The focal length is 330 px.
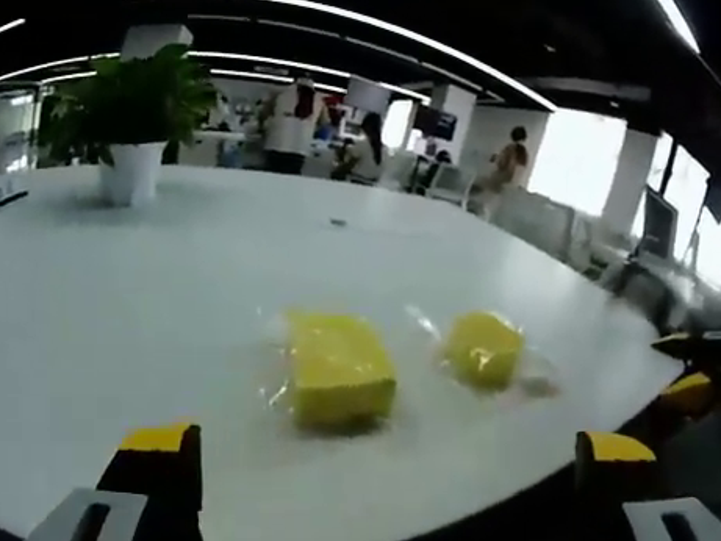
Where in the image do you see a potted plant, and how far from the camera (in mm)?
(130,119), 450 mm

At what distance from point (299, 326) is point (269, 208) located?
48.8 centimetres

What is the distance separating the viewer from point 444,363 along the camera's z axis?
0.31 metres

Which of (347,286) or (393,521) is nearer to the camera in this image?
(393,521)

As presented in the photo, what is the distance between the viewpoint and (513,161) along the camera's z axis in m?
3.26

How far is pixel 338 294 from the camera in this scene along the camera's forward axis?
402mm

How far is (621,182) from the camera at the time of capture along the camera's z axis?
3.73m

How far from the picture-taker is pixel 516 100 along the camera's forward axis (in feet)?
17.28

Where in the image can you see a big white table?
[60, 307]

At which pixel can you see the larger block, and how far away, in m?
[337,369], 0.218 m

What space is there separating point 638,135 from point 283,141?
497.3cm

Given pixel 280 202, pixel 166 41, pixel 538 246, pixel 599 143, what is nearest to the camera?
pixel 280 202

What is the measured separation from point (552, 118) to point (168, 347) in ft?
20.76

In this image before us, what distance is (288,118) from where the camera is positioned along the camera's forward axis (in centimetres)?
249.3

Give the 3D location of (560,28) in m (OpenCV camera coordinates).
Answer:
(2.048, -2.617, 2.333)

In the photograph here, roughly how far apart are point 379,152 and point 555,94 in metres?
3.83

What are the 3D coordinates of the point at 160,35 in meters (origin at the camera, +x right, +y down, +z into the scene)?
(-3.200, -3.613, 3.437)

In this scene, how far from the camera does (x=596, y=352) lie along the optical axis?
15.29 inches

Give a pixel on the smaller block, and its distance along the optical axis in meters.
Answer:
(484,347), 0.284 meters

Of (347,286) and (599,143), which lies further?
(599,143)

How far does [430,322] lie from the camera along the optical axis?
1.261 ft
